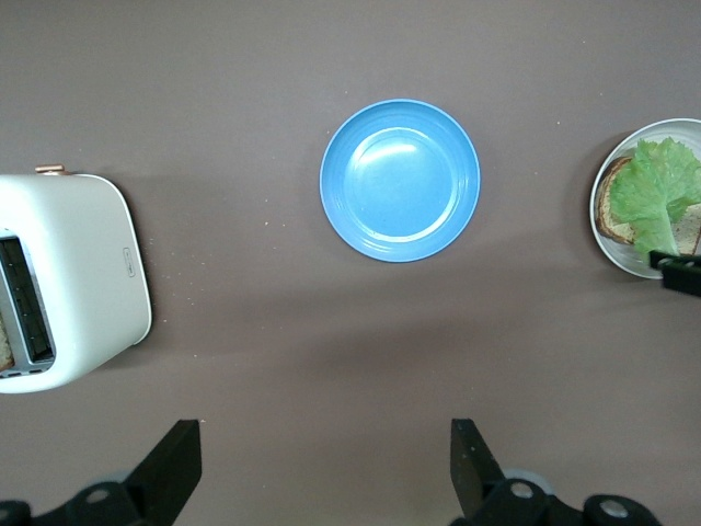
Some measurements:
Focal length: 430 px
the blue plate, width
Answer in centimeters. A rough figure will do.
approx. 20 centimetres
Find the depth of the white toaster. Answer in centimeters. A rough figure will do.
approx. 43 centimetres
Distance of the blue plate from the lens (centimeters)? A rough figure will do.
approx. 54 centimetres
